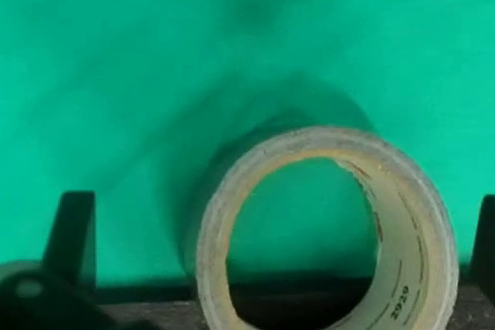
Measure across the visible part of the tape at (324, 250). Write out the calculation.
Actual size ≈ 9.4 cm
Edges: (194, 255), (456, 246)
Size in pixels = √((456 - 194)² + (255 - 246)²) = 262 px
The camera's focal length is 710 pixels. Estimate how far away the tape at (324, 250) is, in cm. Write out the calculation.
Depth = focal length · actual size / size in pixels = 710 · 9.4 / 262 = 25.5 cm
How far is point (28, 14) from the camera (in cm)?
27.5
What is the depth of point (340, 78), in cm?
29.3
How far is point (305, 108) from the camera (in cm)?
29.5
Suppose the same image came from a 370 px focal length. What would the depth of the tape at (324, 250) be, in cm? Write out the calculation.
Depth = focal length · actual size / size in pixels = 370 · 9.4 / 262 = 13.3 cm
